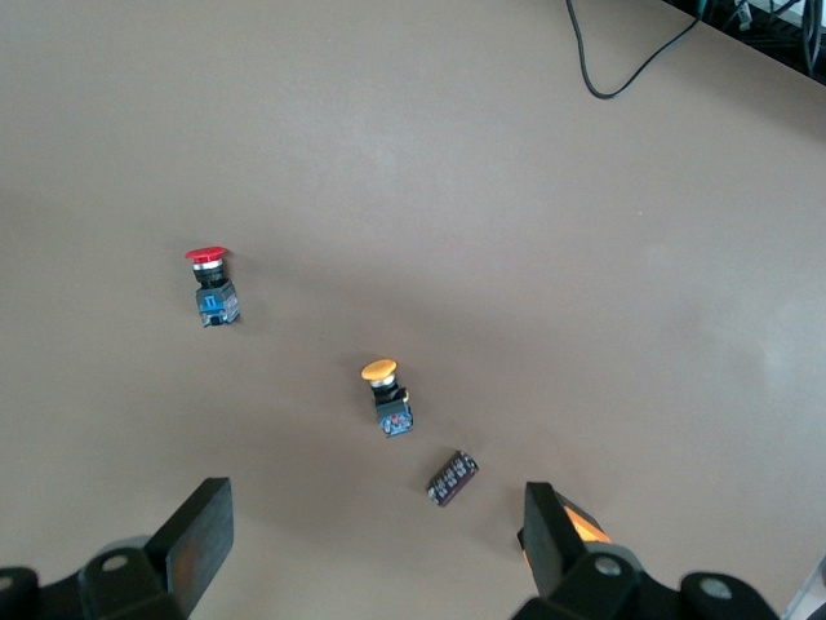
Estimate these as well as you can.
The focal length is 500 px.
In order to align with the red-capped button located at (204, 255), should the arm translate left or right? Left
Approach-axis distance from fingertips to the red-capped button located at (204, 255), please. Answer in cm. 34.8 cm
How much do I need to move up or down, in my own frame, to center the gripper on the red-capped button located at (204, 255) in cm? 7.7 cm up
